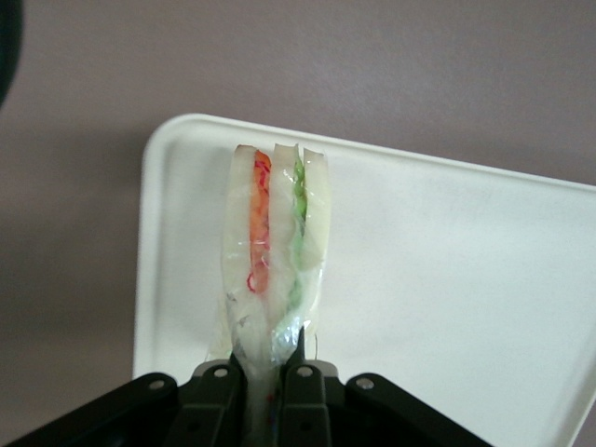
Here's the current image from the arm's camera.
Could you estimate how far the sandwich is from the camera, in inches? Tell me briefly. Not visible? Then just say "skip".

5.8 inches or so.

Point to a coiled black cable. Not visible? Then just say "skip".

skip

